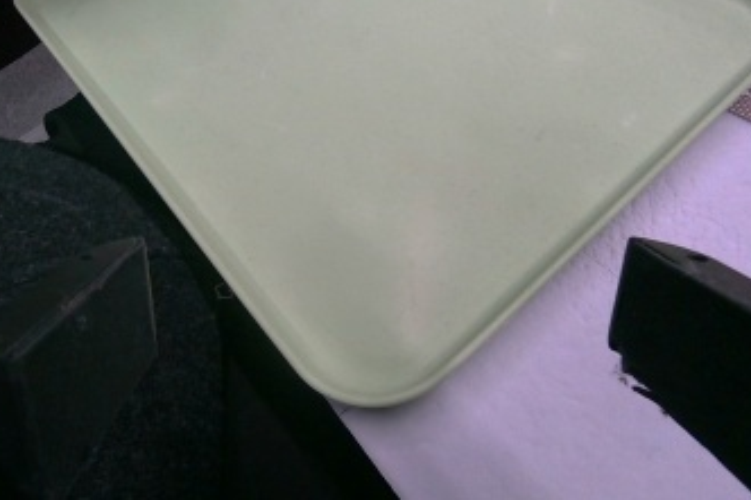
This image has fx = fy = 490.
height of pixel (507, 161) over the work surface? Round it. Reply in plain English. It's 0 inches up.
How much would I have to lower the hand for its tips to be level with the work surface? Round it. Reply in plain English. I'd estimate 3 inches.
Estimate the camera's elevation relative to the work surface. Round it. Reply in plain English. It's 7 inches up.
